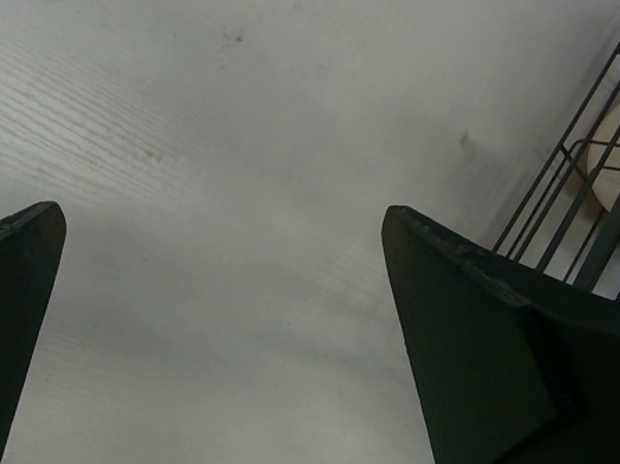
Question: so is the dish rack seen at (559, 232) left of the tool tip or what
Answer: No

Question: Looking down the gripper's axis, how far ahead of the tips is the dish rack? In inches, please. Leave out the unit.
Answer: 5.5

